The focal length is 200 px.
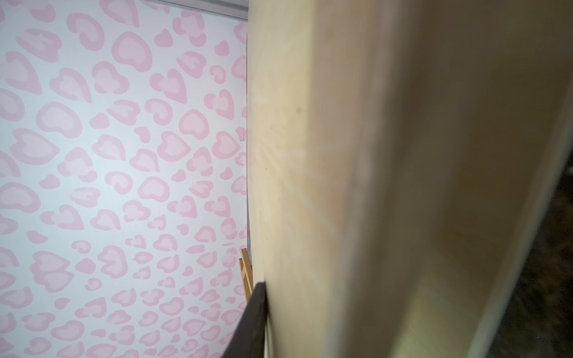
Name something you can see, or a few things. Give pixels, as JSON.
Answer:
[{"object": "top board", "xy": [309, 155]}]

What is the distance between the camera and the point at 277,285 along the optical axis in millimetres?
75

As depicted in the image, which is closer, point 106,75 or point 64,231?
point 106,75

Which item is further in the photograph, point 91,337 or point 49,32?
point 91,337

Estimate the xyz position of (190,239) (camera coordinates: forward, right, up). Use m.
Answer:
(0.611, -0.286, -0.170)

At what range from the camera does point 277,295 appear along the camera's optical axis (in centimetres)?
7.4

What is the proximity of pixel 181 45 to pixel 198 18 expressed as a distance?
68 mm

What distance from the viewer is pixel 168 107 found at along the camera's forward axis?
1.591 ft

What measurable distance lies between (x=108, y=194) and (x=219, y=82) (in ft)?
1.254

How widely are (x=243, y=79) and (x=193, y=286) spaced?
623 millimetres

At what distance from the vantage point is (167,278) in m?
0.627

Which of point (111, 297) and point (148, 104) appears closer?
point (148, 104)

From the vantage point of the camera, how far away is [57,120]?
0.424 metres

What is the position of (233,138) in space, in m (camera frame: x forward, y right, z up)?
(0.560, -0.143, 0.107)

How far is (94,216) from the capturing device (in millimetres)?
507

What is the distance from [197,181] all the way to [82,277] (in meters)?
0.387

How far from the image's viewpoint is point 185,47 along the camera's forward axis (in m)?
0.458

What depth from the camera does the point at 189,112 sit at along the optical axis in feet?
1.653
